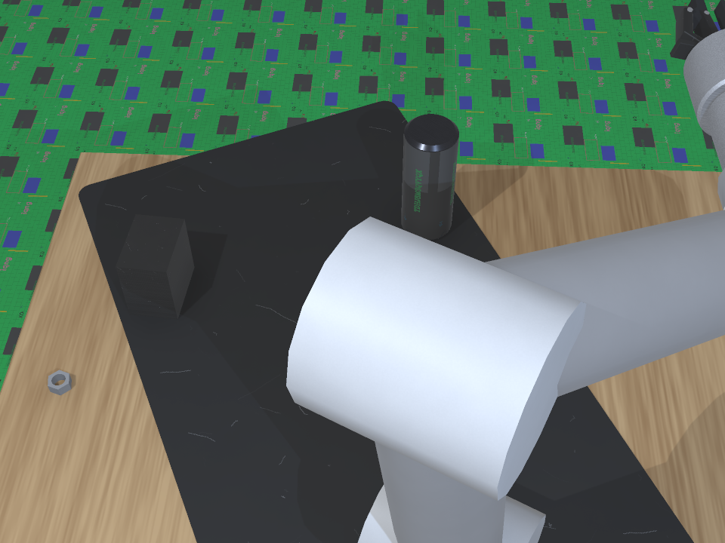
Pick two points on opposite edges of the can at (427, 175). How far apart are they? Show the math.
True span ≈ 5.1 cm
Endpoints: (403, 174), (455, 178)
Apparent span = √((455 − 403)² + (178 − 174)²) = 52 px
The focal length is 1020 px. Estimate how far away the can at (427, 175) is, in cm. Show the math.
Depth = focal length × true span ÷ apparent span = 1020 × 5.1 ÷ 52 = 100.0 cm
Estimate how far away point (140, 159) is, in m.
1.148
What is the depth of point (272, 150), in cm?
115.3
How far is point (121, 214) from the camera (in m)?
1.090
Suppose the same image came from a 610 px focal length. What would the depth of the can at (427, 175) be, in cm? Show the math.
Depth = focal length × true span ÷ apparent span = 610 × 5.1 ÷ 52 = 59.8 cm
